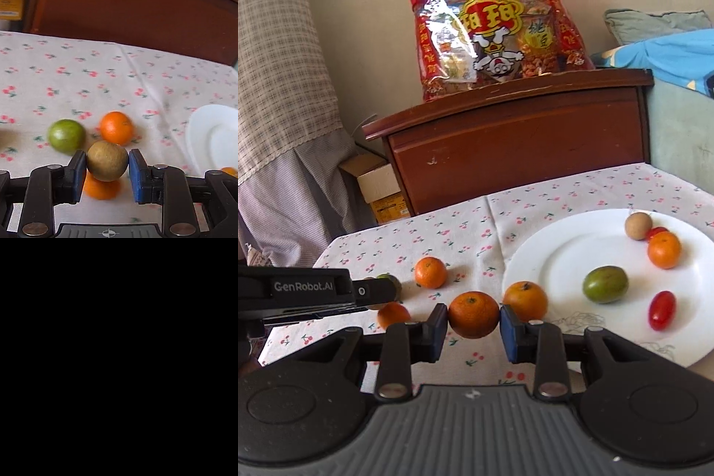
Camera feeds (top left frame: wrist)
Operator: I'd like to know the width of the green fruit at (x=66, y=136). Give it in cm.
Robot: Around 3.2 cm, I'd say.
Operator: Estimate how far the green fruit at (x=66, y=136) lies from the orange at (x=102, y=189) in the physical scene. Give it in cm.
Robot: About 5.1 cm.
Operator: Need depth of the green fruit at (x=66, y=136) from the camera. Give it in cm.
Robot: Close to 19.6 cm.
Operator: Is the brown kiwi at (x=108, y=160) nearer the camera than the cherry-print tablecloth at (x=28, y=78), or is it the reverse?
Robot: Should be the brown kiwi.
